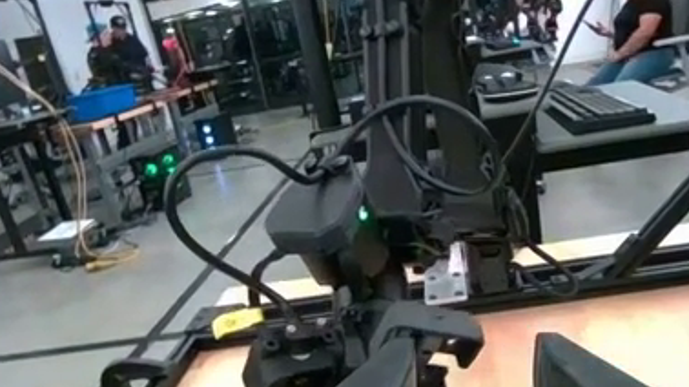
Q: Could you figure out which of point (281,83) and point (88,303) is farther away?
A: point (281,83)
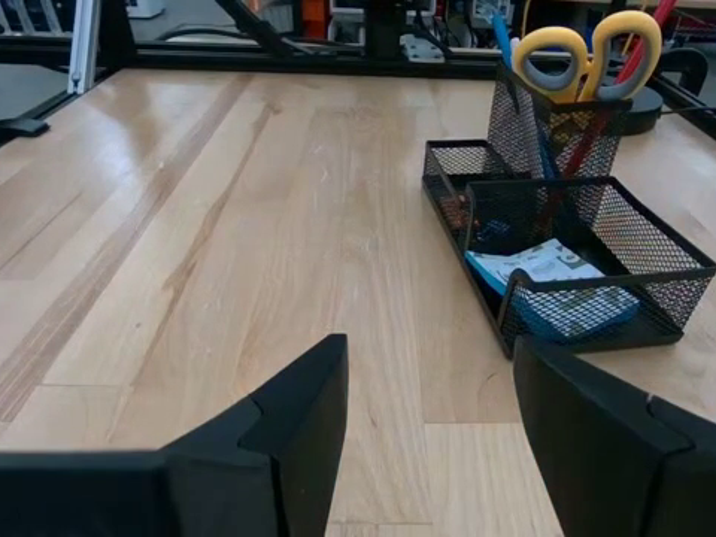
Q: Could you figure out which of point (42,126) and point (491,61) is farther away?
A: point (491,61)
